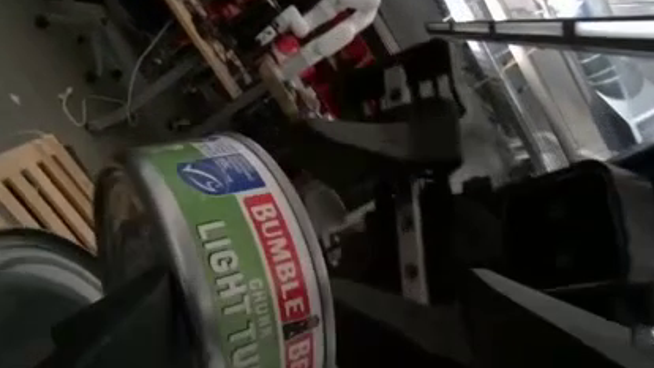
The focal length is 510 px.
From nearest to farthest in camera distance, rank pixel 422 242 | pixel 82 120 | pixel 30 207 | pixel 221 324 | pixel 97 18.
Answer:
pixel 221 324, pixel 422 242, pixel 30 207, pixel 82 120, pixel 97 18

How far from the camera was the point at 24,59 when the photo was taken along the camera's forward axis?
2.531 metres

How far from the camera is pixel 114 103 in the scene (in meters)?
3.142

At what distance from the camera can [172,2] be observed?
2.557 m

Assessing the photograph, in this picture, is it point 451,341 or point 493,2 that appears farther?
point 493,2

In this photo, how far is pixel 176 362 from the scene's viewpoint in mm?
100

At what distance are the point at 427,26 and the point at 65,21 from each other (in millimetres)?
3146

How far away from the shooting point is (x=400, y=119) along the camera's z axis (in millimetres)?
218

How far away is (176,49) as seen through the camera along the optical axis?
308.5 cm

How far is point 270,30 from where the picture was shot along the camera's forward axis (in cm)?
265.3

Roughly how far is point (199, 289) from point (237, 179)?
0.027 m

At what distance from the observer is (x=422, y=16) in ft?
15.982

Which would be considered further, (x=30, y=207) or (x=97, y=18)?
(x=97, y=18)

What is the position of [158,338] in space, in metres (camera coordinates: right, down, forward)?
(-0.030, 0.028, 0.089)

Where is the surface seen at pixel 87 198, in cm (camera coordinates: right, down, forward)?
(-23.0, 1.3, 47.2)

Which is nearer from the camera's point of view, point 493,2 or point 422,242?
point 422,242

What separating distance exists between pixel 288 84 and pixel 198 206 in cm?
264.9

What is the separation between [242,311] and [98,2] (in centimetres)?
396.7

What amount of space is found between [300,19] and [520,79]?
304.3 centimetres

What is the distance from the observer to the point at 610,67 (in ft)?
12.618

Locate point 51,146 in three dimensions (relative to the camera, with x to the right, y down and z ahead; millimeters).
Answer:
(-264, -37, 468)

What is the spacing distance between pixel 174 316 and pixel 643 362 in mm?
77

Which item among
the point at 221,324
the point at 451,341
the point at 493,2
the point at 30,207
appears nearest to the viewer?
the point at 221,324
